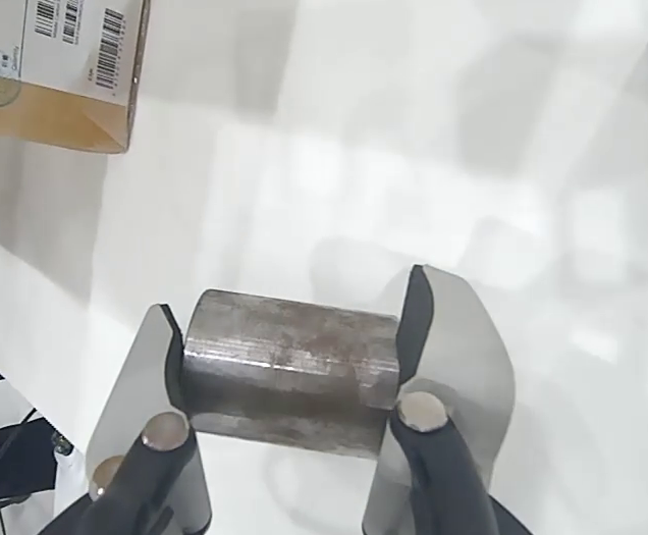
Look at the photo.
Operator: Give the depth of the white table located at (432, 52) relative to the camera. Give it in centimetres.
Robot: The white table located at (432, 52) appears at a camera distance of 16.6 cm.
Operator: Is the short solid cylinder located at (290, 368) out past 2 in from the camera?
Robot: yes
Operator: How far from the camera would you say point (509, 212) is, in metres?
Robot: The distance from the camera to point (509, 212) is 0.159 m.
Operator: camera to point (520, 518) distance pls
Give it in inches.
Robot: From the lens, point (520, 518) is about 6.5 in away.
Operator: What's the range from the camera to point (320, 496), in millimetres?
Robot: Relative to the camera, point (320, 496) sits at a depth of 212 mm.
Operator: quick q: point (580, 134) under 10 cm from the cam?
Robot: no
